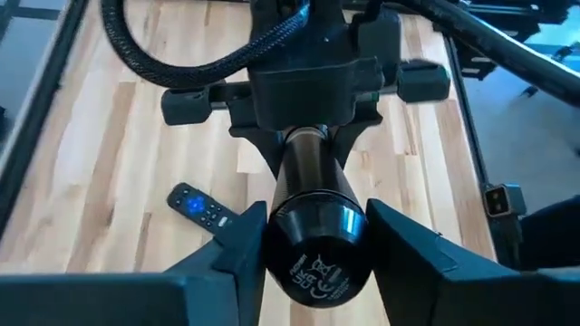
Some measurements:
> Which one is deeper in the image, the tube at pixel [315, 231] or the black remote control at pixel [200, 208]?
The black remote control
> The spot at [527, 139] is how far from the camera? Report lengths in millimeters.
About 1392 millimeters
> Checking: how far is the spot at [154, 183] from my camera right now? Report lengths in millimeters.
About 450 millimeters
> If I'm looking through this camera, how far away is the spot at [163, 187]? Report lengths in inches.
About 17.7 inches
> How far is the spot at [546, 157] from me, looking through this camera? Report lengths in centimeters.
About 136.1 centimeters
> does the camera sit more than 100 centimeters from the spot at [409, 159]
No
